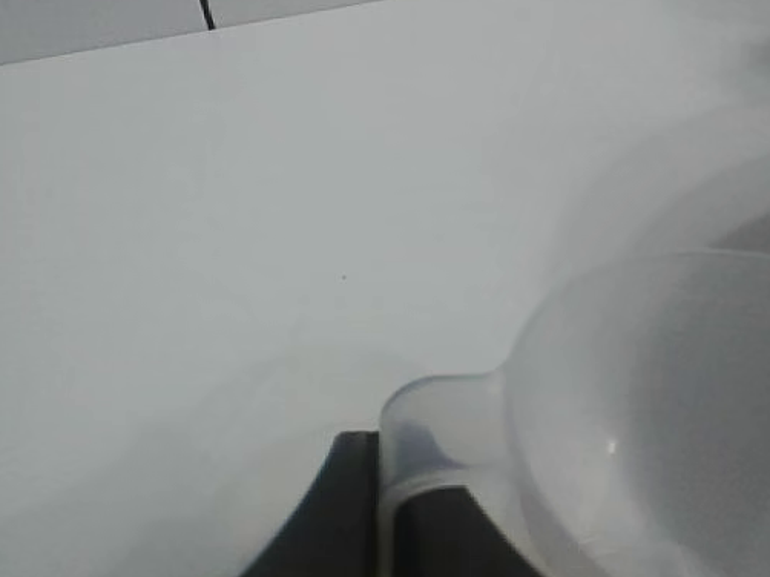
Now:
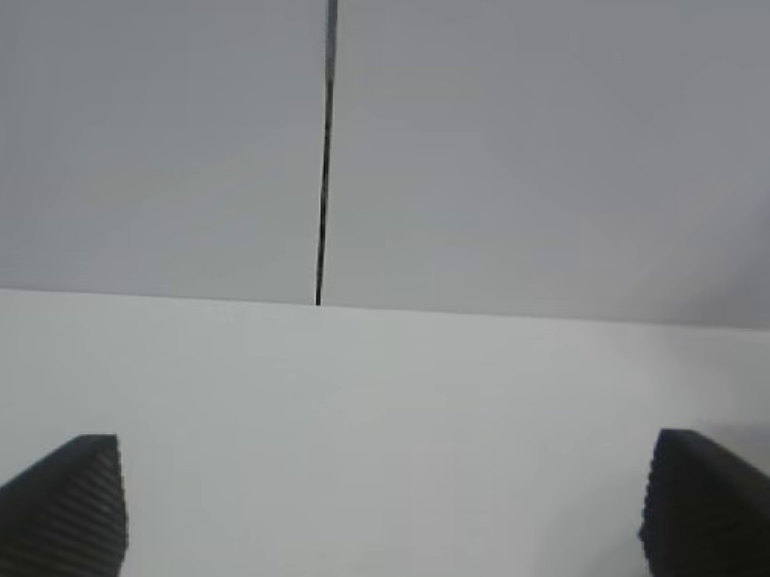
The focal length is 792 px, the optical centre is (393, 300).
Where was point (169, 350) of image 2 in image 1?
[12, 131]
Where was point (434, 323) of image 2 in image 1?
[365, 23]
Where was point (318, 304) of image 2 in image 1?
[211, 28]
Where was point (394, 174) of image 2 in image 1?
out of view
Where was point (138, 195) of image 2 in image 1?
out of view
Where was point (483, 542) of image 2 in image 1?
[460, 284]
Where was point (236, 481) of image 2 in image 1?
[115, 275]
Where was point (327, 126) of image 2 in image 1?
out of view
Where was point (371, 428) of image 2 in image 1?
[293, 172]
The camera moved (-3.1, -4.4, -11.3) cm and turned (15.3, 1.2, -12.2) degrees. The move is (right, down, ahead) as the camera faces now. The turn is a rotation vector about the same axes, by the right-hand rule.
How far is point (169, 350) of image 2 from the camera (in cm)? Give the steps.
Same point in image 1: (12, 131)
Lens distortion: small
Without the rotation = (12, 131) rotated by (-15.3, -1.2, 12.2) degrees = (26, 267)
Disparity in x = 26 - 169 = -143 px
Pixels from centre = 26 - 393 = -367 px
Depth = (focal length × move right - pixels from centre × move ahead) / disparity = (792 × (-3.1) - (-367) × (-11.3)) / (-143) = (-2455.2 - 4147.1) / (-143) = -6602.3 / (-143) = 46.2 cm
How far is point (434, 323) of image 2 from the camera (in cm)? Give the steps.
Same point in image 1: (365, 23)
Lens distortion: small
Without the rotation = (365, 23) rotated by (-15.3, -1.2, 12.2) degrees = (385, 242)
Disparity in y = 242 - 323 = -81 px
Pixels from centre = 242 - 300 = -58 px
Depth = (focal length × move down - pixels from centre × move ahead) / disparity = (792 × (-4.4) - (-58) × (-11.3)) / (-81) = (-3484.8 - 655.4) / (-81) = -4140.2 / (-81) = 51.1 cm
